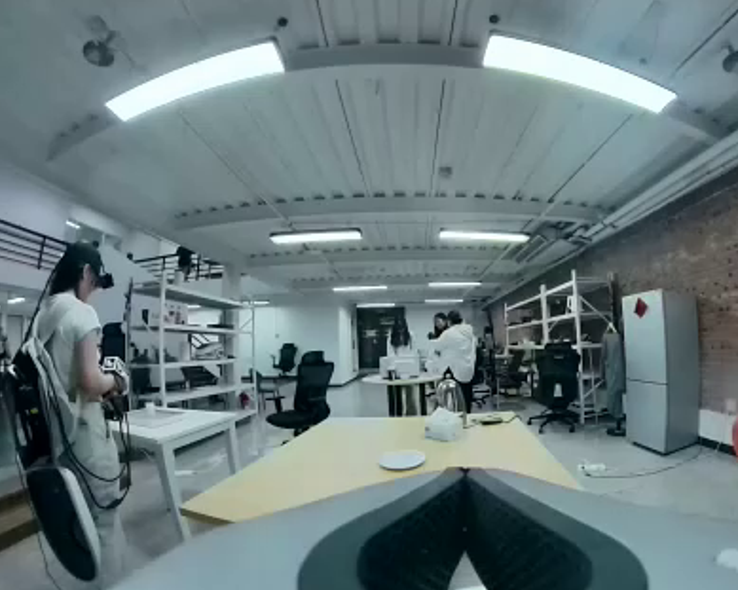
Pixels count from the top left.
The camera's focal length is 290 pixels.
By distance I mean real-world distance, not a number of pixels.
The distance separating the spot at pixel 222,194 and the spot at pixel 568,469 is roughly 4.4 meters.
The spot at pixel 317,205 and the spot at pixel 482,188 are 1.9 meters apart.
Between the spot at pixel 482,188 and the spot at pixel 317,205, the object deeper in the scene is the spot at pixel 317,205.
